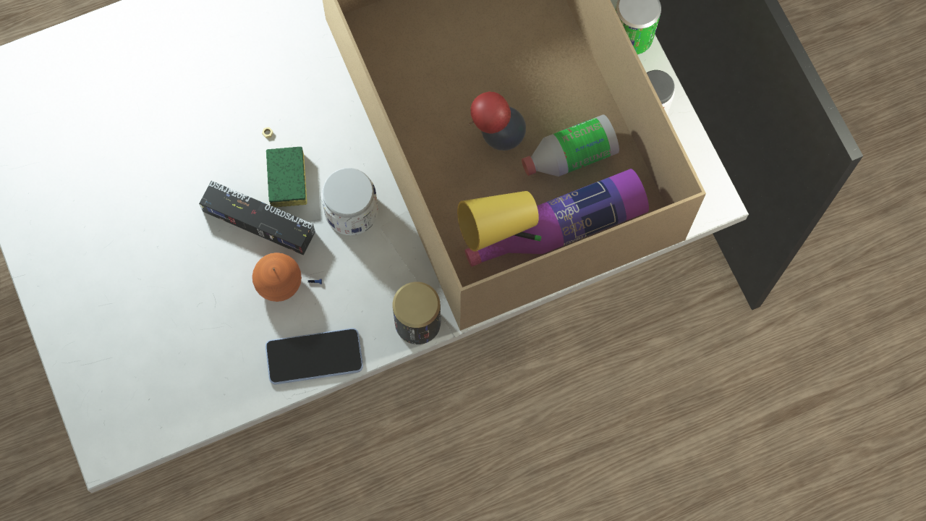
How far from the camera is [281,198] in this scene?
98.49 inches

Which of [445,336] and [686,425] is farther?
[686,425]

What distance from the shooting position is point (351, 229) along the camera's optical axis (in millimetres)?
2483

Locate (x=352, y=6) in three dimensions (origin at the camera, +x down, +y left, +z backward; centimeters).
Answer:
(-43.4, 18.8, -262.1)

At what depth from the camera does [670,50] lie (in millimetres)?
3111

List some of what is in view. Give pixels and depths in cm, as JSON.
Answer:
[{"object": "can", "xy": [417, 312], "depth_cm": 236.2}, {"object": "box", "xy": [257, 217], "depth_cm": 248.1}]

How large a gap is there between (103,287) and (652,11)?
3.289 ft

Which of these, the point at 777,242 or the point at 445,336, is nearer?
the point at 445,336

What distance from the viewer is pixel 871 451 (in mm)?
3184

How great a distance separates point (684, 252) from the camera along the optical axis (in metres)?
3.315

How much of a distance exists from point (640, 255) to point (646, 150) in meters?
0.175

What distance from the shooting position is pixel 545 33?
2.626 meters

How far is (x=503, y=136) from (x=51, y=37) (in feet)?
2.620

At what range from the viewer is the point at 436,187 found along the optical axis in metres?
2.538

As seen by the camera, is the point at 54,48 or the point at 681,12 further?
the point at 681,12

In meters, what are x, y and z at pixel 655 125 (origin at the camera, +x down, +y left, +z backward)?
(-0.212, -0.303, -2.409)

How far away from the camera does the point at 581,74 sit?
2.603 metres

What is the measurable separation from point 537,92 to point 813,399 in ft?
3.425
